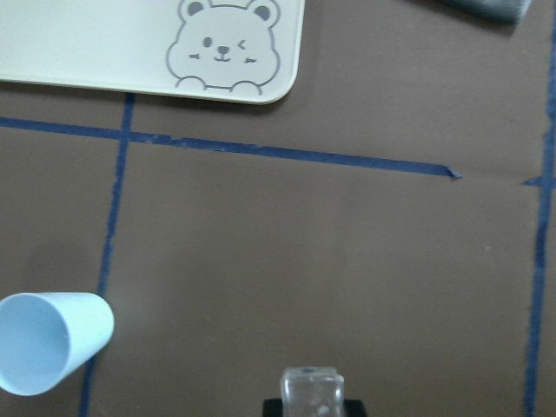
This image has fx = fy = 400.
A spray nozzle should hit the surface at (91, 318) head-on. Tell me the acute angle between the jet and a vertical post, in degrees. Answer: 83
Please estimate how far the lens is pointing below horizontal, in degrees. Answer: 83
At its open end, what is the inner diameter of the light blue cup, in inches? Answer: 2.8
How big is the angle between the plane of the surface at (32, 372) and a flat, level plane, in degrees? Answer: 83
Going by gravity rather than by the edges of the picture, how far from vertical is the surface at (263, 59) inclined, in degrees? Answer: 90
